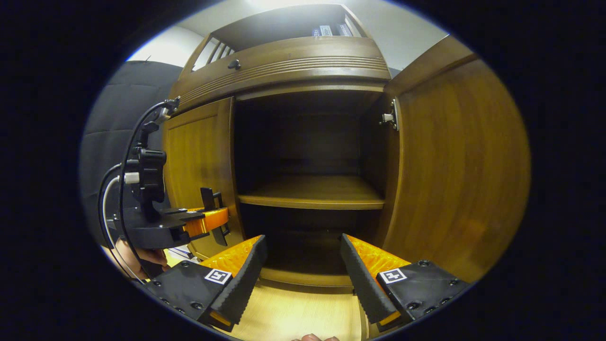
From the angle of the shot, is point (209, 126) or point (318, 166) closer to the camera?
point (209, 126)

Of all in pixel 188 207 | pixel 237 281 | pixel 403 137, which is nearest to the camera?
pixel 237 281

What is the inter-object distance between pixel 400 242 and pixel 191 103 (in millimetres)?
530

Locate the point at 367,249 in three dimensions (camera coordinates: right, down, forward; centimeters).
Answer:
(5.5, 7.4, 10.8)

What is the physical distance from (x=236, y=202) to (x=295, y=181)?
20.6 centimetres

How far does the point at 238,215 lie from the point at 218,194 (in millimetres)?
67

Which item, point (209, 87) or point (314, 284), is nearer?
point (209, 87)

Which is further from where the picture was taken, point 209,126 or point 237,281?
point 209,126

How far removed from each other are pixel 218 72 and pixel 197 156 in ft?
0.753

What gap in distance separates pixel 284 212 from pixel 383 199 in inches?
20.25

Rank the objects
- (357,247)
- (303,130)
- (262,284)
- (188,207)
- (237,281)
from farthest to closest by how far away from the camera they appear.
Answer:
(303,130), (262,284), (188,207), (357,247), (237,281)

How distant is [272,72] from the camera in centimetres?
21.2

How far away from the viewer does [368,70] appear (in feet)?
0.595

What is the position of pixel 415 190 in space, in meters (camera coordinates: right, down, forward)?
(0.139, 0.023, 0.151)

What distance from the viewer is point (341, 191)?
0.320 m

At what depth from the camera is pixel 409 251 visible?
0.138 meters

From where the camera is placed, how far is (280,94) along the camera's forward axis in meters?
0.238

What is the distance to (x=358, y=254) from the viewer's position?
0.101 metres

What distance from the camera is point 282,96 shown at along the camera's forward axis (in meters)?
0.253

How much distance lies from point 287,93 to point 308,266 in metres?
0.530

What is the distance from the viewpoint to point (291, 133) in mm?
601

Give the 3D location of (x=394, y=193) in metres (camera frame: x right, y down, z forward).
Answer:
(0.139, 0.035, 0.204)

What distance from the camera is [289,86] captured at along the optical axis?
0.733 feet
